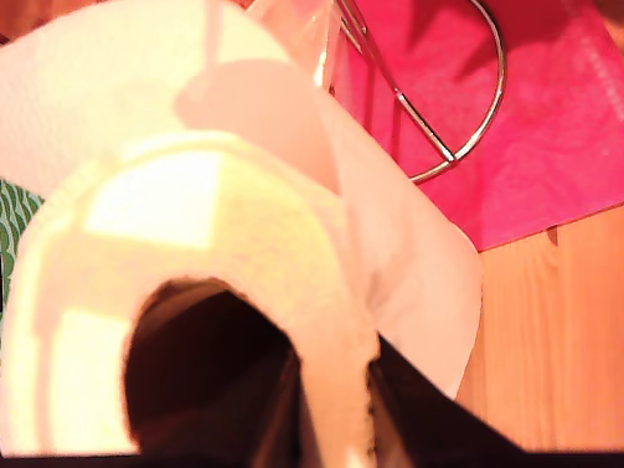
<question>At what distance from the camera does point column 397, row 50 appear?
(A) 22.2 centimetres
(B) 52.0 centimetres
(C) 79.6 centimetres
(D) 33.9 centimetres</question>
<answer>(D)</answer>
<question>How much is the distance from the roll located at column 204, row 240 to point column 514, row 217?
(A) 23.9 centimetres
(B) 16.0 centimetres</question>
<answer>(A)</answer>
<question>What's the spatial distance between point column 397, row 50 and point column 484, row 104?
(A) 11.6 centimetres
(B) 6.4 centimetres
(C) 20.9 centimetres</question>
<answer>(B)</answer>
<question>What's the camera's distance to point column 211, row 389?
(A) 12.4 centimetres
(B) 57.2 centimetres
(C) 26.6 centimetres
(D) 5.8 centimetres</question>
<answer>(A)</answer>
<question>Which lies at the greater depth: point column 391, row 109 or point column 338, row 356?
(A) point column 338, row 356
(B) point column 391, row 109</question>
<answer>(B)</answer>
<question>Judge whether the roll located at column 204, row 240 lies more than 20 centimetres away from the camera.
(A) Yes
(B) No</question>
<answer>(B)</answer>
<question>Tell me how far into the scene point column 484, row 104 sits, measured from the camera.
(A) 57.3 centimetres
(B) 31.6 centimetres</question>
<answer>(B)</answer>
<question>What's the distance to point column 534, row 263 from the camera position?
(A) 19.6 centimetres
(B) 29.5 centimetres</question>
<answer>(B)</answer>
